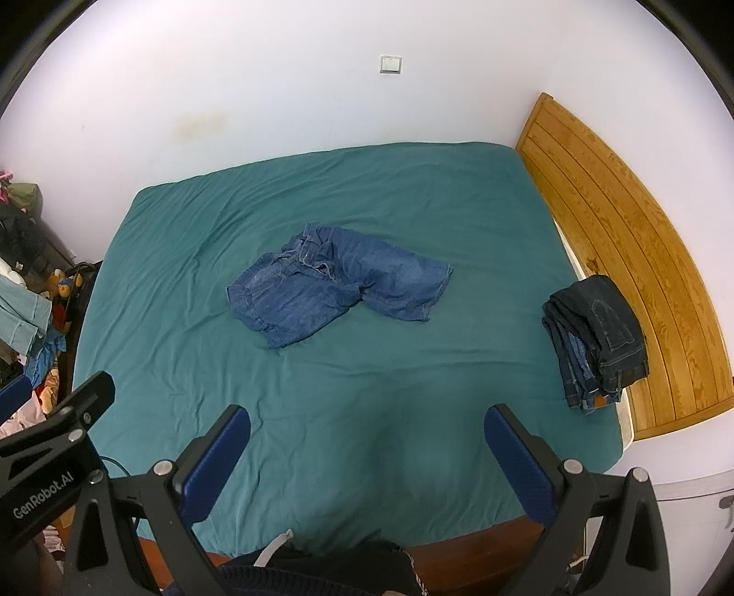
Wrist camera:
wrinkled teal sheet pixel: [192, 321]
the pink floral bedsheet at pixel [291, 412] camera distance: No pink floral bedsheet in view
